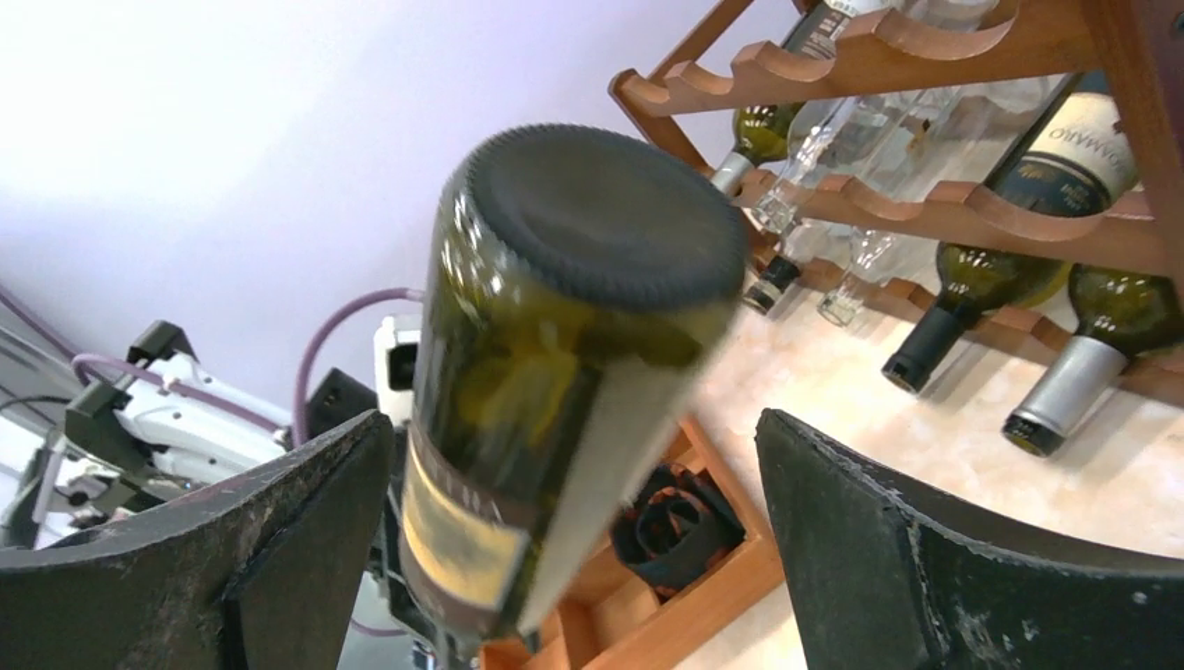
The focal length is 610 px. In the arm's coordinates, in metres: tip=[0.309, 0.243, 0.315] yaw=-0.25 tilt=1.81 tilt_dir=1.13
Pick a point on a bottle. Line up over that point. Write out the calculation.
Bottle: pixel (581, 303)
Spot straight below the gripper: (576, 422)
Offset right in the picture ≈ 0.027 m
Offset up in the picture ≈ -0.016 m (measured in the arm's xy plane; from this camera angle, the point appears above the landing spot)
Picture right, in the arm's axes = (cos(yaw), sin(yaw)) = (cos(-0.25), sin(-0.25)) = (0.969, -0.247)
Picture up, in the arm's axes = (-sin(yaw), cos(yaw)) = (0.247, 0.969)
Move = offset right * picture right + offset up * picture up = 0.027 * (0.969, -0.247) + (-0.016) * (0.247, 0.969) = (0.022, -0.022) m
Goal = tip + move = (0.309, 0.243) + (0.022, -0.022) = (0.331, 0.221) m
Length of the move = sqrt(0.022^2 + (-0.022)^2) = 0.031 m
Already lined up (within 0.02 m)? 0.031 >= 0.02, so no
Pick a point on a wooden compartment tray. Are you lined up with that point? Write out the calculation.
Wooden compartment tray: pixel (647, 642)
Spot straight below the gripper: (576, 422)
Offset right in the picture ≈ -0.156 m (measured in the arm's xy plane; from this camera angle, the point appears right of the landing spot)
Offset up in the picture ≈ 0.126 m (measured in the arm's xy plane; from this camera angle, the point appears below the landing spot)
Picture right, in the arm's axes = (cos(yaw), sin(yaw)) = (cos(-0.25), sin(-0.25)) = (0.969, -0.247)
Picture up, in the arm's axes = (-sin(yaw), cos(yaw)) = (0.247, 0.969)
Move = offset right * picture right + offset up * picture up = -0.156 * (0.969, -0.247) + 0.126 * (0.247, 0.969) = (-0.120, 0.161) m
Goal = tip + move = (0.309, 0.243) + (-0.120, 0.161) = (0.189, 0.404) m
Length of the move = sqrt((-0.120)^2 + 0.161^2) = 0.201 m
Lined up (within 0.02 m)? 0.201 >= 0.02, so no
